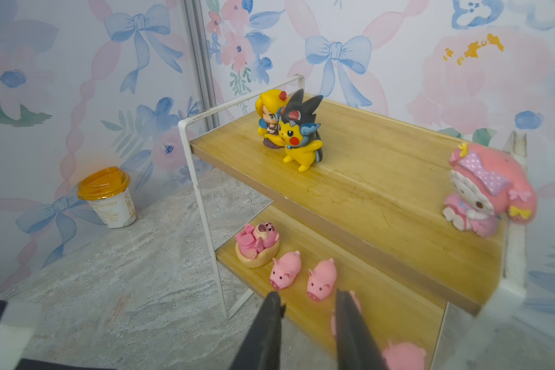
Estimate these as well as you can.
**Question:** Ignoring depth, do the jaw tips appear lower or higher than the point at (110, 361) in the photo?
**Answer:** higher

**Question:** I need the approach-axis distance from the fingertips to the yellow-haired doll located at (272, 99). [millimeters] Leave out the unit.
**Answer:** 181

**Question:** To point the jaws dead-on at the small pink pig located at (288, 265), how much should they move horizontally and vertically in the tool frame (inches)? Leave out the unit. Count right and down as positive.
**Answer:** [-1.3, 7.0]

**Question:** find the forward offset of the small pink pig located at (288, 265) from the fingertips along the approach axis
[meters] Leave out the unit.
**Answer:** 0.178

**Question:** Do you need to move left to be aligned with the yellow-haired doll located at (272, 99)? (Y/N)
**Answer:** Y

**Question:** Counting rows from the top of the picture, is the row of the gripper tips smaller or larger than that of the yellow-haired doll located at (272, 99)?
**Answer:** larger

